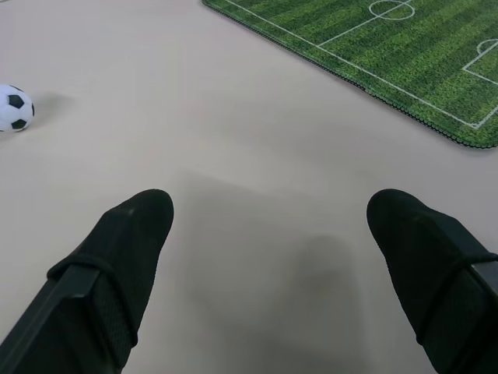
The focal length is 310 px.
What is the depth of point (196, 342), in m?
0.092
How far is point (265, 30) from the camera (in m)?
0.229
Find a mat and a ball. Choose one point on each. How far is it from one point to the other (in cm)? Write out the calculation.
Mat: pixel (405, 63), depth: about 19.1 cm
Ball: pixel (14, 107), depth: about 15.8 cm
Difference across the image: about 22.4 cm
Depth difference = 19.1 - 15.8 = 3.3 cm
Straight-line distance = sqrt(difference across the image^2 + depth difference^2) = sqrt(22.4^2 + 3.3^2) = 22.6 cm
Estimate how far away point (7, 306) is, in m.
0.106
